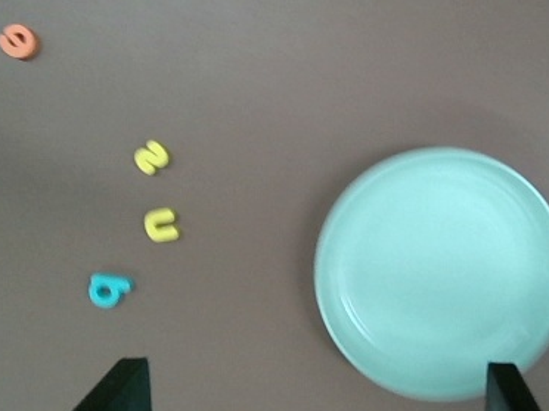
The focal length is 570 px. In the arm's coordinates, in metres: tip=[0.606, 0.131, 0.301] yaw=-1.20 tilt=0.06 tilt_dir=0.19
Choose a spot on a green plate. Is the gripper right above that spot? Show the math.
Green plate: at (444, 273)
Going straight down, the gripper lands at: (340, 223)
Offset right in the image ≈ 0.084 m
Offset up in the image ≈ -0.047 m
Image right, in the arm's axes = (cos(yaw), sin(yaw)) = (cos(-1.20), sin(-1.20)) = (0.362, -0.932)
Image up, in the arm's axes = (-sin(yaw), cos(yaw)) = (0.932, 0.362)
Move = offset right · image right + offset up · image up = 0.084 · (0.362, -0.932) + (-0.047) · (0.932, 0.362) = (-0.013, -0.095) m
Target = tip + move = (0.606, 0.131) + (-0.013, -0.095) = (0.593, 0.036) m
Length of the move = √((-0.013)² + (-0.095)²) = 0.096 m
Lined up (within 0.02 m)? 0.096 ≥ 0.02, so no
